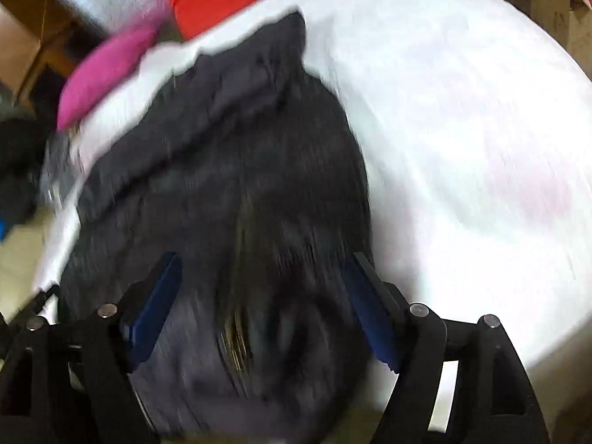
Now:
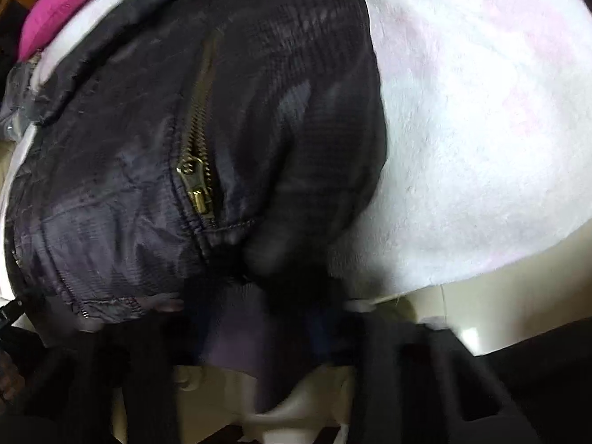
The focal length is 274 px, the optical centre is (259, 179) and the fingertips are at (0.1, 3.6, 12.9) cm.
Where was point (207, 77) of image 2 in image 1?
[242, 255]
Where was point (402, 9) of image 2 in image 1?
[405, 183]
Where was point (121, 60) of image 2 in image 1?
[162, 193]
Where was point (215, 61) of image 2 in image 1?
[247, 240]
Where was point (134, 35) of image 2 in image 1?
[172, 162]
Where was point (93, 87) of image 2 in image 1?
[137, 210]
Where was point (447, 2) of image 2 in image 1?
[450, 170]
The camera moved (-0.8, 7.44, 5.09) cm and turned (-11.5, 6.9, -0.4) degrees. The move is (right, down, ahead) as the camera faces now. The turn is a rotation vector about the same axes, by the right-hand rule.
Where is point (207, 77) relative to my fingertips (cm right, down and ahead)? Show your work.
Match in image 1: (242, 255)
Lens distortion: too large to triangulate
Estimated depth: about 14.1 cm
Right of the camera: about -2.9 cm
Down from the camera: about -5.6 cm
From the fingertips = (right, down, depth) - fingertips = (-2.9, -5.6, 14.1) - (0.1, 3.6, 12.9) = (-3.0, -9.2, 1.2) cm
Between the fingers? no
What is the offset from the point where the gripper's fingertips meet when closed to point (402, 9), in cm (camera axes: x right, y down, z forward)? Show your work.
Match in image 1: (405, 183)
Lens distortion: too large to triangulate
Estimated depth: about 12.8 cm
Right of the camera: about 8.8 cm
Down from the camera: about -10.6 cm
From the fingertips = (right, down, depth) - fingertips = (8.8, -10.6, 12.8) - (0.1, 3.6, 12.9) = (8.7, -14.2, -0.1) cm
Between the fingers? no
